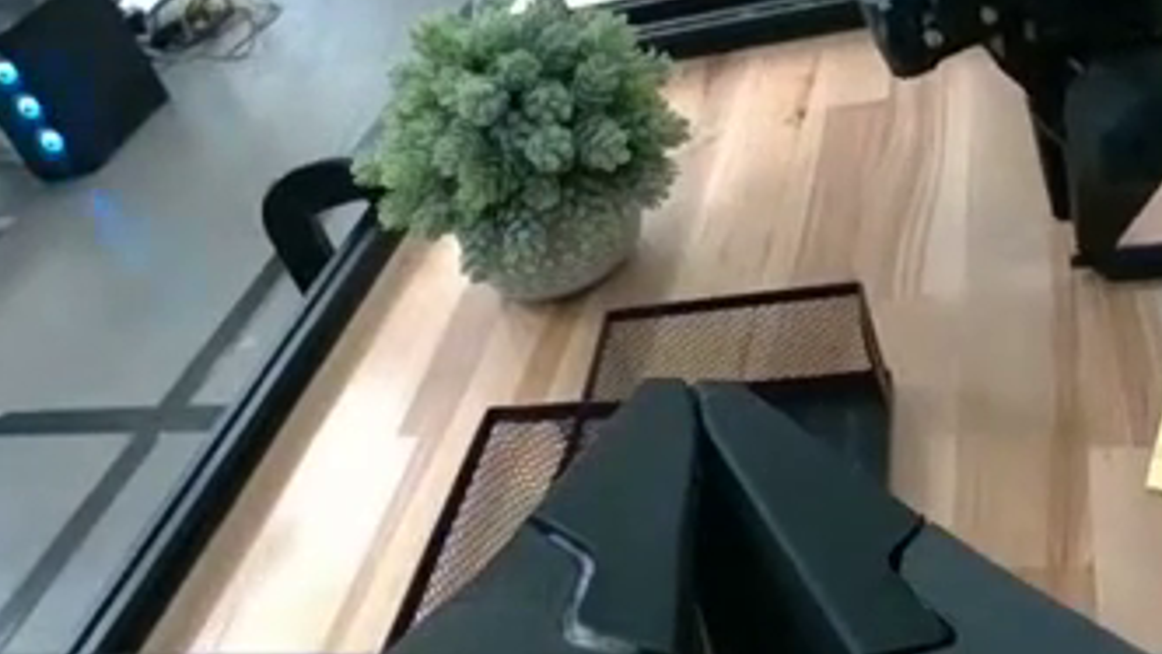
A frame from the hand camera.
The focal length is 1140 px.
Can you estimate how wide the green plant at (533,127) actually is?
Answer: 130 mm
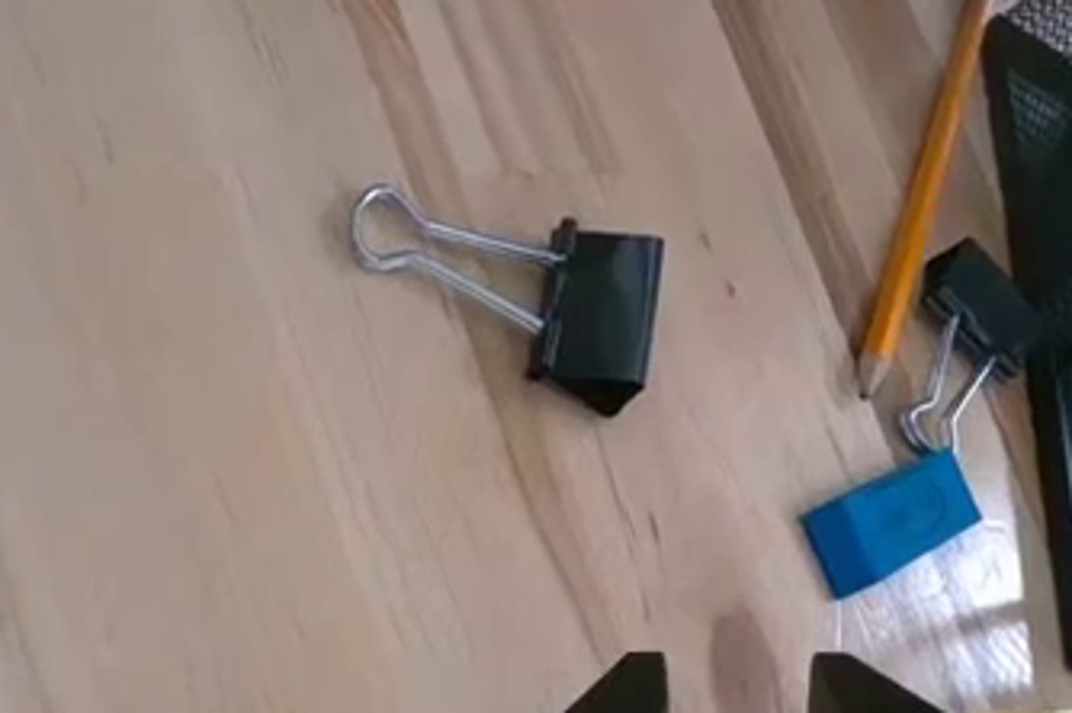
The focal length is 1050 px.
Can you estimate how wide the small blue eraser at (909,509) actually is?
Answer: 18 mm
